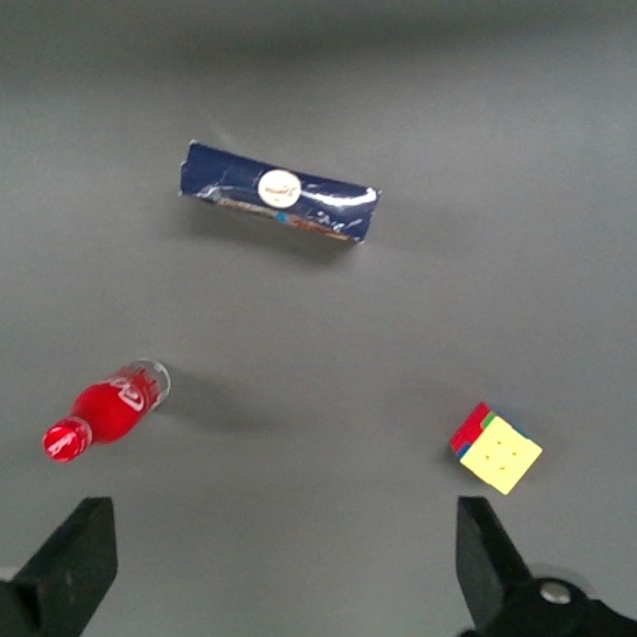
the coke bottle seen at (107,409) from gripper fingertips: 0.36 metres
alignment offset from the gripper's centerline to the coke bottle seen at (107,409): 0.16 metres left, then 0.07 metres down
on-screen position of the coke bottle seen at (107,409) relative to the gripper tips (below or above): above
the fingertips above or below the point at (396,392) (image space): below
